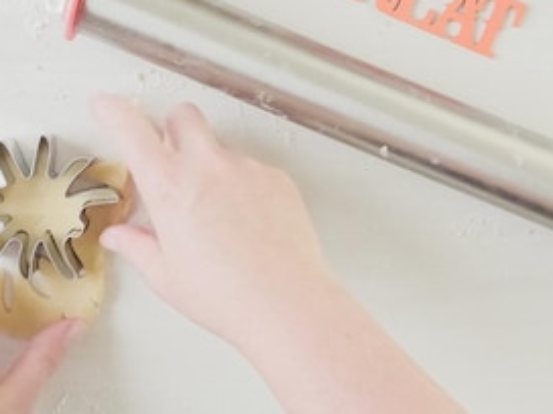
* **the spider-shaped cookie cutter @ (39, 210) distance from viewpoint:** 101.3 centimetres
* **depth reading for the dough scrap @ (47, 283):** 102.4 centimetres
* **longest side of the dough scrap @ (47, 283):** 11.6 centimetres
